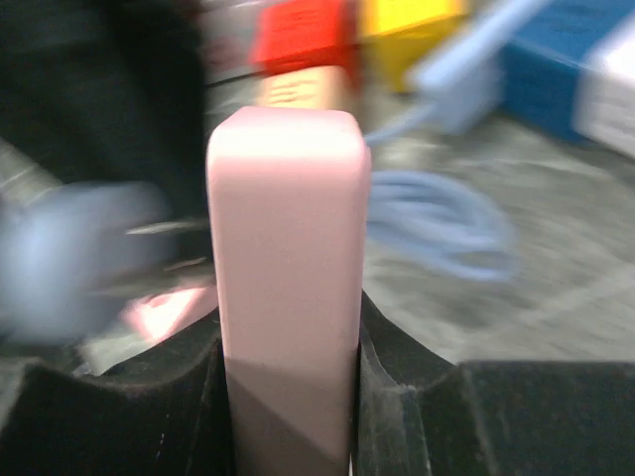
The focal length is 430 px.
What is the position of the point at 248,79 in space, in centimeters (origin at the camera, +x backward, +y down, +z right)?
(-40.5, -14.9, -6.5)

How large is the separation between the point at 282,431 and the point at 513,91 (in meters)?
0.257

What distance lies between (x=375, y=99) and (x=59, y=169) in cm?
27.3

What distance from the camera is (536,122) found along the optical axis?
27.0 centimetres

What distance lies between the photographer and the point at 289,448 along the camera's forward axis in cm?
9.2

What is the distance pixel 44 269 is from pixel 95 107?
1.58 inches

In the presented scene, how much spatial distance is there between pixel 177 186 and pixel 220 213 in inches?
2.00

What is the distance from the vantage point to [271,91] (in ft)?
1.008

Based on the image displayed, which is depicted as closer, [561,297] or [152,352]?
[152,352]

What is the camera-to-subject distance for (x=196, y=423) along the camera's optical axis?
0.220 feet

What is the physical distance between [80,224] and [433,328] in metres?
0.222

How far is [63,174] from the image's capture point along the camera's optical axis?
0.113 metres

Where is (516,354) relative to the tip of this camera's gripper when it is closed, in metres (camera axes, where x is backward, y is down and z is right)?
(-0.095, 0.049, 0.119)

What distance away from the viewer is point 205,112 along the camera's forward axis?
129mm

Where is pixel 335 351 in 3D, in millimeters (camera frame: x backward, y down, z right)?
(-82, 22, 3)

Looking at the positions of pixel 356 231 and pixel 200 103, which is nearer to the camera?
pixel 356 231

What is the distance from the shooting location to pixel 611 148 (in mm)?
264

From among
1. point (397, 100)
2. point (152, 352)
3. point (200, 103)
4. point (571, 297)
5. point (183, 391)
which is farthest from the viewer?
point (397, 100)

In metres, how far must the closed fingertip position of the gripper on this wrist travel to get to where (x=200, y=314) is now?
0.149

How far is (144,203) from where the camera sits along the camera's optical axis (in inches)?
4.41

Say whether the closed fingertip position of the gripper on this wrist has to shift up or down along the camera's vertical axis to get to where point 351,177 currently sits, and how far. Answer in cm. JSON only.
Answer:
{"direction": "up", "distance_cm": 2.8}

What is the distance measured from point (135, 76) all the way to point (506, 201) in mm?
242

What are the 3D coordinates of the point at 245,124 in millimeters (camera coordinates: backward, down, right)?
(-71, -19, -12)

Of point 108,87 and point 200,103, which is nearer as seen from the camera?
point 108,87

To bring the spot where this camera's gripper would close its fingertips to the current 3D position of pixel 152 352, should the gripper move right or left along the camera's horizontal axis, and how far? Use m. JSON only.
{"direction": "left", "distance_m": 0.028}

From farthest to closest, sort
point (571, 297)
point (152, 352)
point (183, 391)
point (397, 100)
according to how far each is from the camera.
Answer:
point (397, 100), point (571, 297), point (152, 352), point (183, 391)

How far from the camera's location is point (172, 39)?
0.396ft
